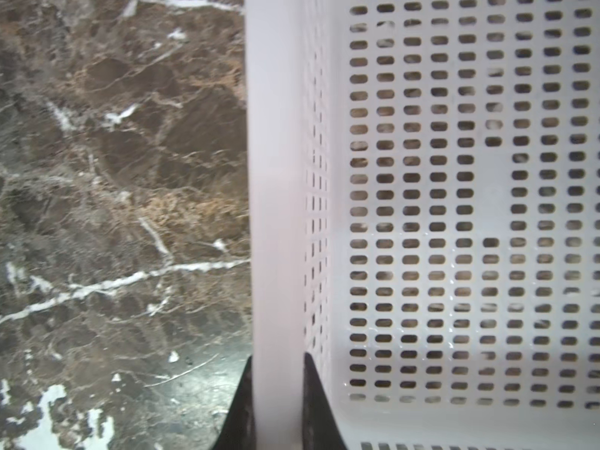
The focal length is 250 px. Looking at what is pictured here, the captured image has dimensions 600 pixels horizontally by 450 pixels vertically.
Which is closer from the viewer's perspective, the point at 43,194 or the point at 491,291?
the point at 491,291

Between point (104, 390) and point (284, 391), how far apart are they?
21.4 cm

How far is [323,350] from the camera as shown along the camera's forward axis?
0.15m

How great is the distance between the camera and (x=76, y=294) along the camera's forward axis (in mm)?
185

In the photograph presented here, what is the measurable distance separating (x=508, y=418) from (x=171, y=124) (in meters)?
0.28

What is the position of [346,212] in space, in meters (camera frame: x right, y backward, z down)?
(0.028, -0.161, -0.007)

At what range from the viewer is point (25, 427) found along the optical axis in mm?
191

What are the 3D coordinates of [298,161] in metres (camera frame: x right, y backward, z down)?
(-0.001, -0.061, -0.014)

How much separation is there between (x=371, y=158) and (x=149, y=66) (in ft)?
0.56

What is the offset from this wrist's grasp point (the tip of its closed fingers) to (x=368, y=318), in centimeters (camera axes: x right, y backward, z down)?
(5.2, -7.0, 0.5)

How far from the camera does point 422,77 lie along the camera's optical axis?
0.16 metres

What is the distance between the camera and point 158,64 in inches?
6.90

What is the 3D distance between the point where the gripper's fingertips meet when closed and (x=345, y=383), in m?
0.09

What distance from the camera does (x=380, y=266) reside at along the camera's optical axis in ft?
0.53

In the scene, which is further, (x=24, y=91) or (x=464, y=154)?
(x=24, y=91)

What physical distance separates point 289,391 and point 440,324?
0.432 ft

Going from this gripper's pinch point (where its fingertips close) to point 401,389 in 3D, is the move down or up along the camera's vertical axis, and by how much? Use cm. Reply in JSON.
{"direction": "down", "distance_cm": 4.6}

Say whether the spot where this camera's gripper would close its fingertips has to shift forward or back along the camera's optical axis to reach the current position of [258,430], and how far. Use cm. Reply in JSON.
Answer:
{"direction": "back", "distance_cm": 2.9}

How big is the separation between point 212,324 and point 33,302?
0.15 m

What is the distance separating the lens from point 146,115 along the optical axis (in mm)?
177

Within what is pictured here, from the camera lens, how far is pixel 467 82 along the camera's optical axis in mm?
156

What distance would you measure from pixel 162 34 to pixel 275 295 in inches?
8.09

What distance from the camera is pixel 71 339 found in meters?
0.19

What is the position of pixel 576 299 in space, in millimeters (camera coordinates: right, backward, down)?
(158, -160, 40)
